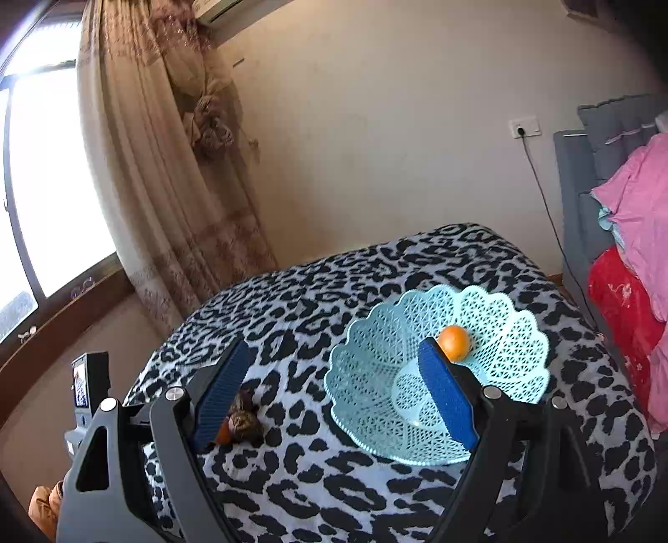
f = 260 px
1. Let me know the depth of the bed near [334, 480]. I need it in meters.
The depth is 0.18 m.
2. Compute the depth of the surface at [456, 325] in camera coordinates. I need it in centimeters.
It's about 28 cm away.
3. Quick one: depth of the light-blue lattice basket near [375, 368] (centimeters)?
About 28 cm from the camera.
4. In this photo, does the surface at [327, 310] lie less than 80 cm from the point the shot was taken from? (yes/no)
Yes
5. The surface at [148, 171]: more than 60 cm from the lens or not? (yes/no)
Yes
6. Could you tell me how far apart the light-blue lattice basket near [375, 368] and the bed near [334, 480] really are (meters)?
Straight line: 0.14 m.
